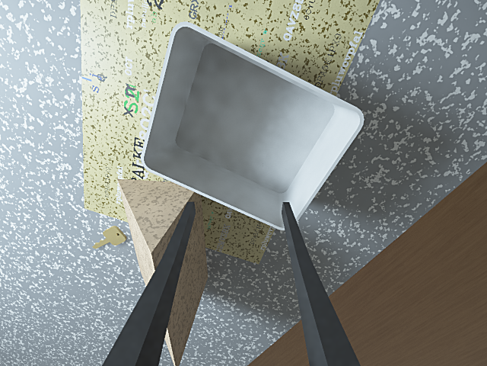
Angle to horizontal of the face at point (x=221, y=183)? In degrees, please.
90 deg
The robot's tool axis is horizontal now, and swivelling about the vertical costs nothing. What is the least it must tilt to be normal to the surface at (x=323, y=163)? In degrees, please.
0 deg
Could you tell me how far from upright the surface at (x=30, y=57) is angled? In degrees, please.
90 deg
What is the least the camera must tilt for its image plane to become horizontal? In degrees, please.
25 deg
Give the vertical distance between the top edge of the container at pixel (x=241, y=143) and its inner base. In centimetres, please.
6.6 cm
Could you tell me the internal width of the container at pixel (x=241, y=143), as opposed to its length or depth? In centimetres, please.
10.6 cm
